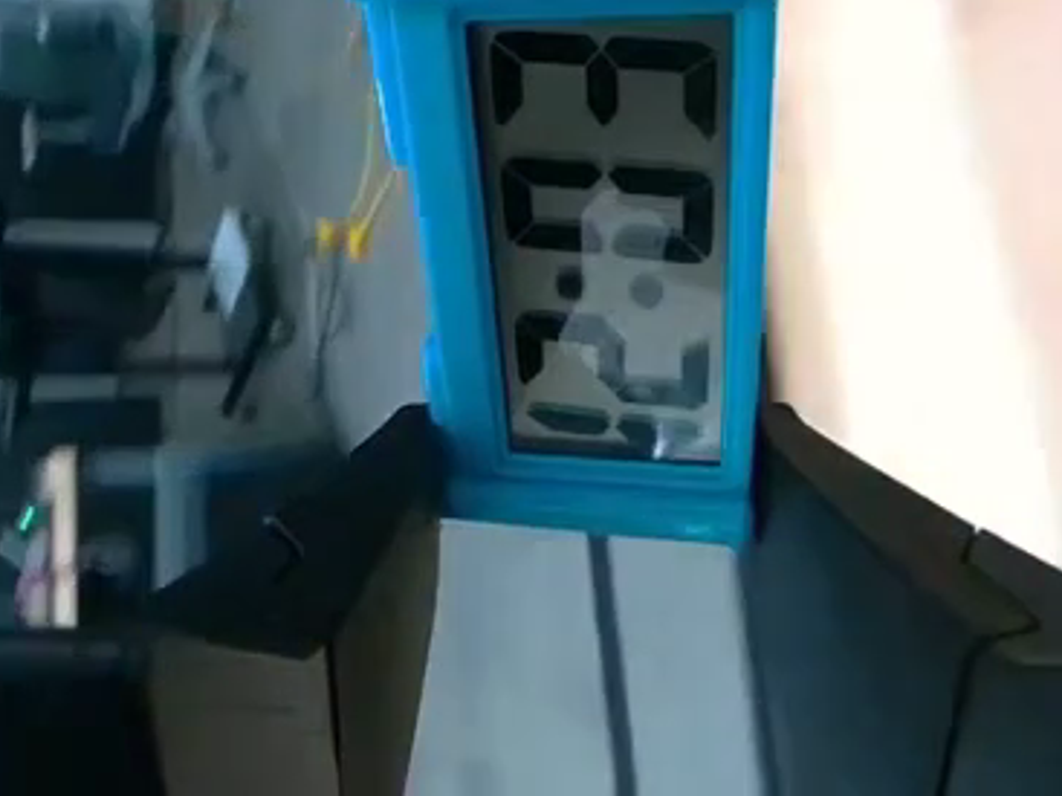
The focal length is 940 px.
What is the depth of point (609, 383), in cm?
9.2
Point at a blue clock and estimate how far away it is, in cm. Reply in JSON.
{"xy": [568, 18], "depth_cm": 7.5}
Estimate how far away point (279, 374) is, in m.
3.495
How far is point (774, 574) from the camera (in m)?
0.090
